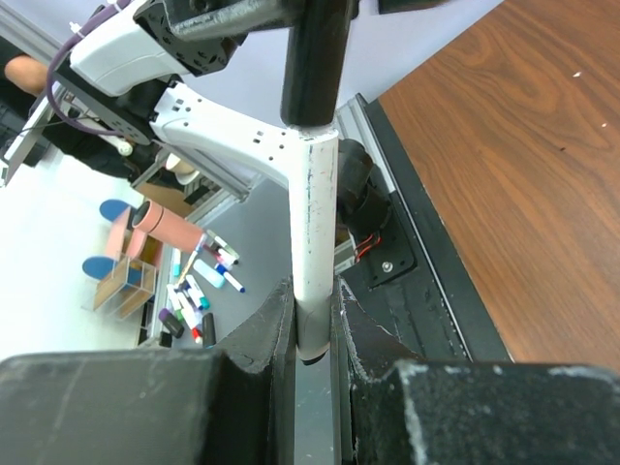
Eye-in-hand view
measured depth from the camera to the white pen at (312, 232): 0.10 meters
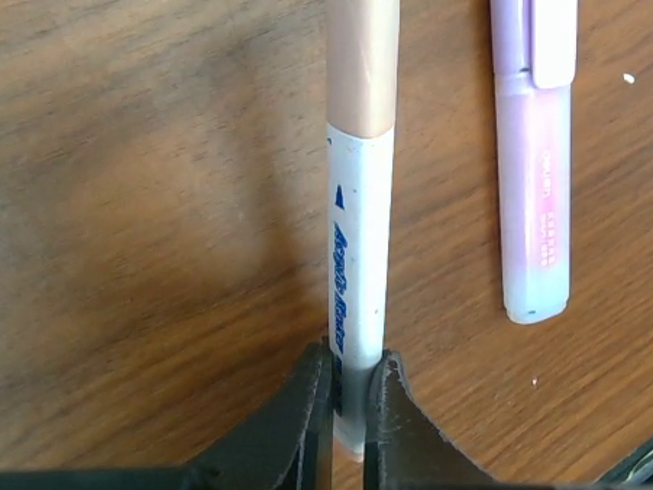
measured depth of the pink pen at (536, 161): 0.16 meters
